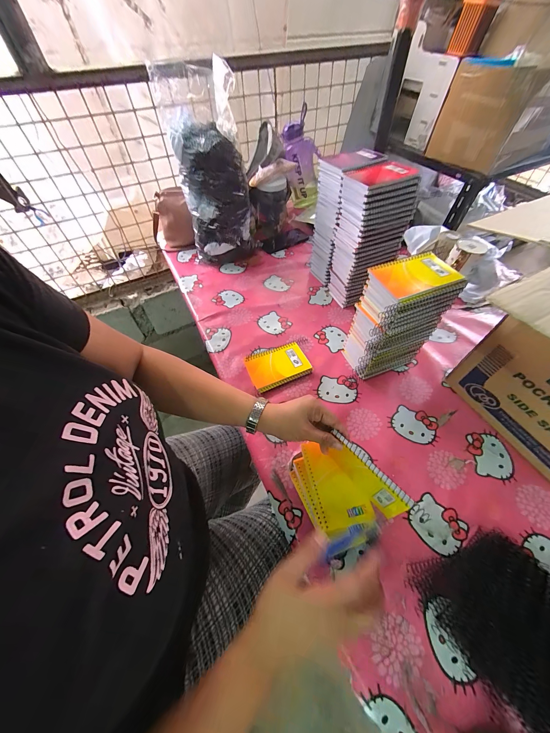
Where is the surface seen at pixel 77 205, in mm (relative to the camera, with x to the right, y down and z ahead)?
(-591, -482, 782)

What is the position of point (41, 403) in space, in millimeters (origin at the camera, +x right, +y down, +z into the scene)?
(-179, 28, 200)

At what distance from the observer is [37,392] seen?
0.656 ft

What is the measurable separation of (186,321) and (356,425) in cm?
99.4

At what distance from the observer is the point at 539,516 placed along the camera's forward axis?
16.20 inches

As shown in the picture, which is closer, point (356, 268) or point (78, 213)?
point (356, 268)

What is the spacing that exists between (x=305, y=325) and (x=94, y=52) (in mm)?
1662

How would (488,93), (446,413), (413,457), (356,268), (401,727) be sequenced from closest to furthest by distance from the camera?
1. (401,727)
2. (413,457)
3. (446,413)
4. (356,268)
5. (488,93)

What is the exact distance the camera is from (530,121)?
73.0 cm

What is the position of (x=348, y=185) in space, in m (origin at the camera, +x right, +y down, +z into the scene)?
(0.148, -0.363, 0.524)

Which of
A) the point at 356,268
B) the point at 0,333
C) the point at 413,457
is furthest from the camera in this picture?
the point at 356,268

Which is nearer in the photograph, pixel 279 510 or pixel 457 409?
pixel 279 510

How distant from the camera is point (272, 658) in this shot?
0.24 metres

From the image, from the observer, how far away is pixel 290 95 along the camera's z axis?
0.85m

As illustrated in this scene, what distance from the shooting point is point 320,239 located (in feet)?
2.29

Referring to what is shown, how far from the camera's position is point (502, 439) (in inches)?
18.88

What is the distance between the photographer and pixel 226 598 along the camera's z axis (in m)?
0.35

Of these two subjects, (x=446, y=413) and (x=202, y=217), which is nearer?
(x=446, y=413)

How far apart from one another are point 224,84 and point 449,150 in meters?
0.74

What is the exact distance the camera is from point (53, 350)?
22.0 cm

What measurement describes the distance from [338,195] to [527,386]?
19.86 inches

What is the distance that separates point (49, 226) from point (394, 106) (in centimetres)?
123.3

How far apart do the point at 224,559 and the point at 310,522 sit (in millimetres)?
140
